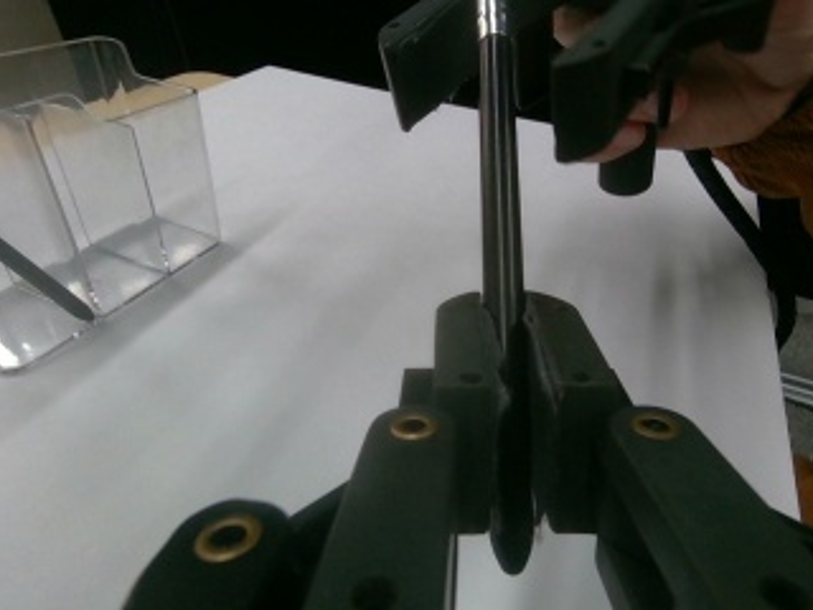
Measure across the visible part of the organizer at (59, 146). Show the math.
Actual size ≈ 13.0 cm
Edges: (27, 48), (76, 336)
Size in the image = √((76 − 27)² + (336 − 48)²) = 292 px
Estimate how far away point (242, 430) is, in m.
0.216
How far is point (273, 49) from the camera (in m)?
1.145
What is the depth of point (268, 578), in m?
0.053
